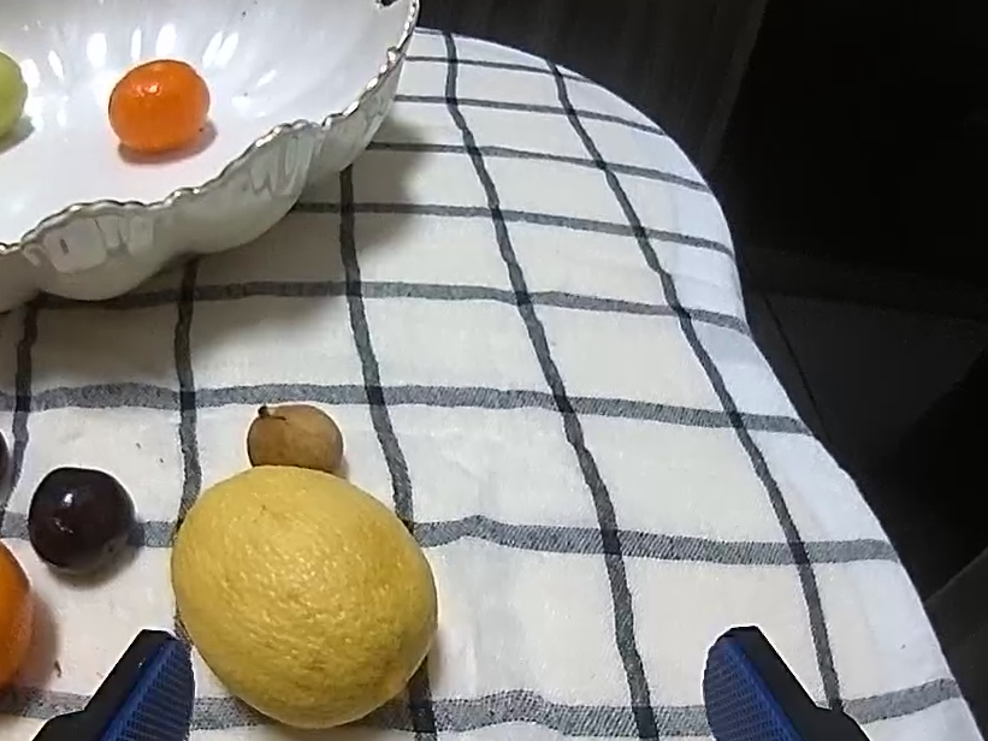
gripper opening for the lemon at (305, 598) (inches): 2.3
